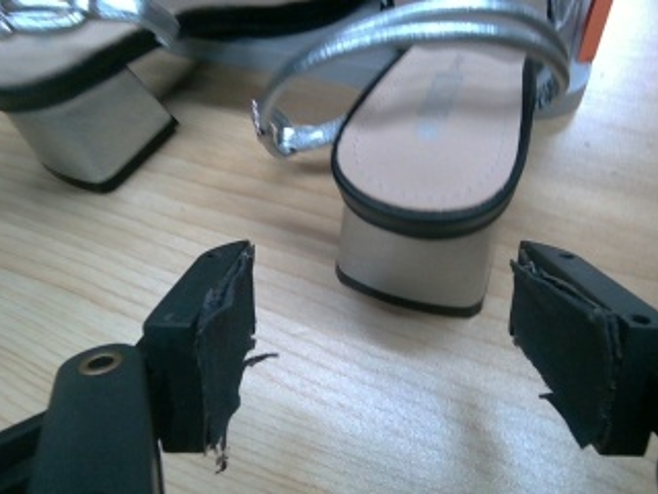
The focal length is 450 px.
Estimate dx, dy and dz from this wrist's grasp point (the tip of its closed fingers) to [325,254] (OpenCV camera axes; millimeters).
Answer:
(-14, -4, 55)

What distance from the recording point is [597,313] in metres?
0.07

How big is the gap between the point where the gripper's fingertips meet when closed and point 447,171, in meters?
0.03

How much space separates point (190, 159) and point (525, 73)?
143 millimetres

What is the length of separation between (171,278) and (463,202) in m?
0.11

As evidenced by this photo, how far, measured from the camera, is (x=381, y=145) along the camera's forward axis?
12.3 cm

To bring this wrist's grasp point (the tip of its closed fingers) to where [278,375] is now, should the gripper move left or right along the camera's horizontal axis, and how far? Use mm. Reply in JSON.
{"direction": "left", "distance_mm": 29}

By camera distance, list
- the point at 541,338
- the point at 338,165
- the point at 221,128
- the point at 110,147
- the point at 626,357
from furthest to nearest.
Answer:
the point at 221,128 → the point at 110,147 → the point at 338,165 → the point at 541,338 → the point at 626,357

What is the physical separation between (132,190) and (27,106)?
0.159 ft

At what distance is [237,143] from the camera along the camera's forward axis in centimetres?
20.9

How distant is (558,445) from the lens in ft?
0.40

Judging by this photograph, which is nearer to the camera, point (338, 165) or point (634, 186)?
point (338, 165)

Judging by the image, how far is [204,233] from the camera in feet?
0.59

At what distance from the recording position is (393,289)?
14.4 centimetres

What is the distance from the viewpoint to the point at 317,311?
0.503ft

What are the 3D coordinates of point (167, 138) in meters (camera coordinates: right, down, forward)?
(-0.077, -0.052, 0.216)

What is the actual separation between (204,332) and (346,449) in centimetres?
7.6

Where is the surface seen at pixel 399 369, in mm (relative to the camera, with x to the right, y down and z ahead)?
(22, 38, 139)

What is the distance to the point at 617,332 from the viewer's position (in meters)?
0.07

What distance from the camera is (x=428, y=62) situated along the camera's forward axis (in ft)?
0.49

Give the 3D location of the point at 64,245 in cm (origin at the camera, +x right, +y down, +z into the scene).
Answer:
(-10.6, 0.0, 18.3)

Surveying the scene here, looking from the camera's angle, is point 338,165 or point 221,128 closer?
point 338,165

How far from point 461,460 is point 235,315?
0.08 meters

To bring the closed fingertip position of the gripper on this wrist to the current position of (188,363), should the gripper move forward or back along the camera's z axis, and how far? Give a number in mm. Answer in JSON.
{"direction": "back", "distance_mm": 45}

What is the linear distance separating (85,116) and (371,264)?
127mm

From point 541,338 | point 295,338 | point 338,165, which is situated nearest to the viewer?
point 541,338
